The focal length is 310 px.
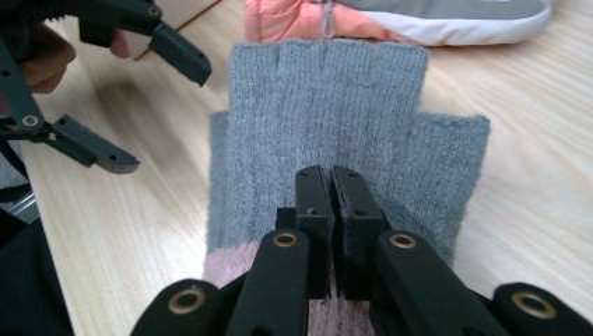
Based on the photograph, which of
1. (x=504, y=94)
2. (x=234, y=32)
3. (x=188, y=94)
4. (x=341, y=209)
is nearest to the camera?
(x=341, y=209)

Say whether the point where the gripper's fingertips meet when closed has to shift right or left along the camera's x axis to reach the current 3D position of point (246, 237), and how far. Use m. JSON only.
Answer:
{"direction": "left", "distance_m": 0.030}

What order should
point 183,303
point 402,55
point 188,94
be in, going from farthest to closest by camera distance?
point 188,94, point 402,55, point 183,303

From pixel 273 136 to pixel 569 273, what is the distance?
142 millimetres

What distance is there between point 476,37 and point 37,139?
0.24m

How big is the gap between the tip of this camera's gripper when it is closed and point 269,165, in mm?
27

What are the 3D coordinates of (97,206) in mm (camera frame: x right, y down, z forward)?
(-134, 26, 204)

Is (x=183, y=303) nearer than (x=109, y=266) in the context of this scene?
Yes

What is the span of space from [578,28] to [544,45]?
2.2 cm

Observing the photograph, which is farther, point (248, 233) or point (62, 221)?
point (62, 221)

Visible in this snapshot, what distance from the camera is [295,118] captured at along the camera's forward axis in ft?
0.43

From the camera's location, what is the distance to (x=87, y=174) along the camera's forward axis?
21.9 centimetres

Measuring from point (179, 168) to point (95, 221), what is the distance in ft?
0.21

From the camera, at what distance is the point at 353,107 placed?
12.6 centimetres

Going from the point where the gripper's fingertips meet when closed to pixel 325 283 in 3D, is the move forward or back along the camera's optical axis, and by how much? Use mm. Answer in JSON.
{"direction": "back", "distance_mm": 36}

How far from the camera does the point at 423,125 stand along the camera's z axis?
118mm

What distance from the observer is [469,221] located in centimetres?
15.0

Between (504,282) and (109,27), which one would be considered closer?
(504,282)

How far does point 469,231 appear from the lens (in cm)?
14.8

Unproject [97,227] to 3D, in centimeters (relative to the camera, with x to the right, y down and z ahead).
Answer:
(-12.9, 3.9, 19.7)

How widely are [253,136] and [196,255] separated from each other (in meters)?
0.08

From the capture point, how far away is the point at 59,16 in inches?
6.56

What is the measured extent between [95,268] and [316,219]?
174 mm

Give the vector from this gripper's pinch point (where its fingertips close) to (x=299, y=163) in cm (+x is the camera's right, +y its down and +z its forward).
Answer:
(-0.7, -0.8, 1.3)

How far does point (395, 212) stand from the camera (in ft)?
0.38

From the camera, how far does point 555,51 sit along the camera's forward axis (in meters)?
0.18

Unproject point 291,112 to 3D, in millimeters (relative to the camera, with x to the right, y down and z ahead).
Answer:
(-2, -24, 132)
